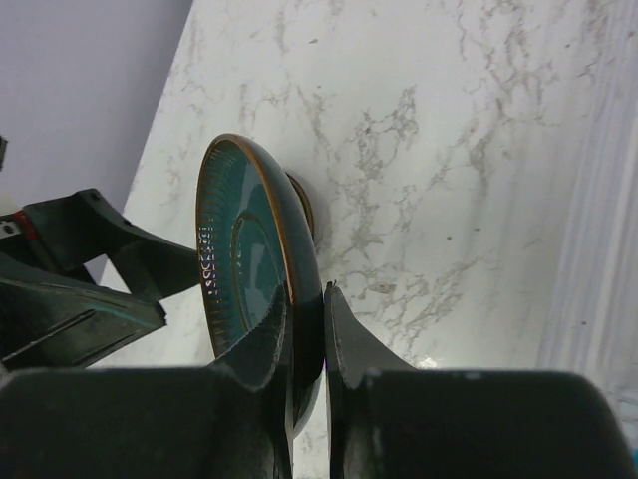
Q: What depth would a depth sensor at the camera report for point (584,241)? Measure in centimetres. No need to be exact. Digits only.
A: 26
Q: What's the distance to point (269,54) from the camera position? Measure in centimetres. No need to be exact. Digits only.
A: 48
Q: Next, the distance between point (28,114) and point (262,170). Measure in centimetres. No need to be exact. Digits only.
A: 58
